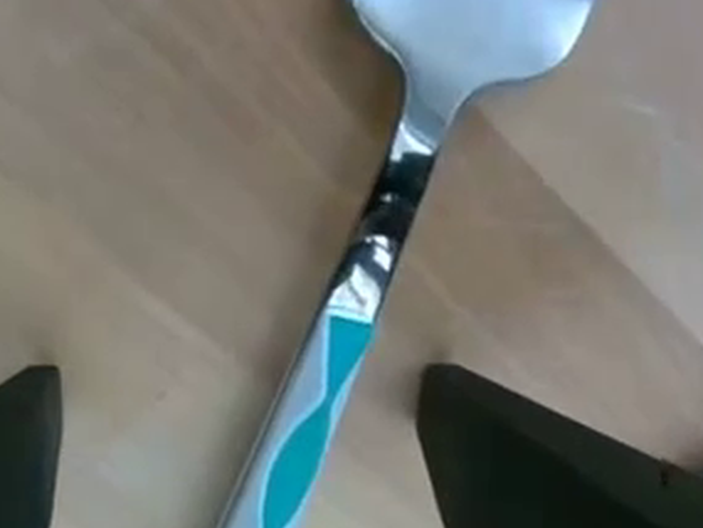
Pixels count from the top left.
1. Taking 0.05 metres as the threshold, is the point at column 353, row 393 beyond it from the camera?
Yes.
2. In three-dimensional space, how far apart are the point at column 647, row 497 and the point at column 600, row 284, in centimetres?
4.1 centimetres.
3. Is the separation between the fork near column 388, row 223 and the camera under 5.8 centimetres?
No.
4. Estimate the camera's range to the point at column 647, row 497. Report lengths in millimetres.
73 millimetres.
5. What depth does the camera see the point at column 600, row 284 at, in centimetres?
11.0 centimetres.
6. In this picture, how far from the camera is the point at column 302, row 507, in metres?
0.110 metres.
